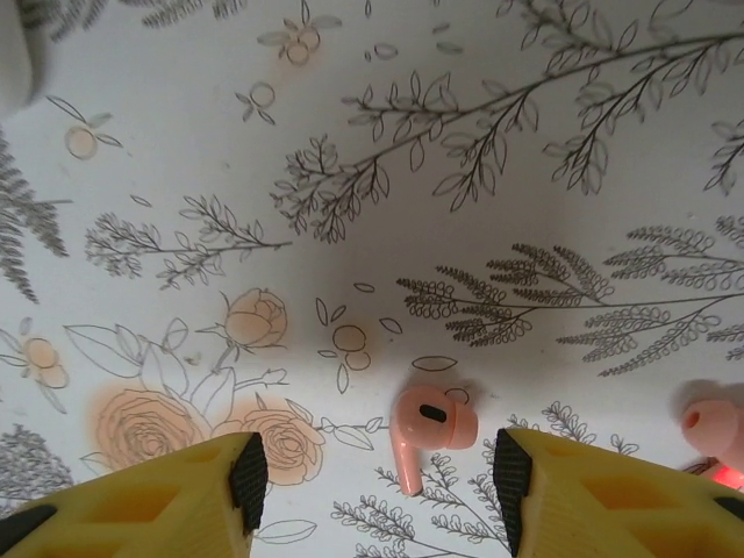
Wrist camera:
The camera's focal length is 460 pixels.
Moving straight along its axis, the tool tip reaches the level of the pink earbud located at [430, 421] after 1.4 cm.
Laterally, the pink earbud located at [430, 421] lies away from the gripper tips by 1.2 cm to the right.
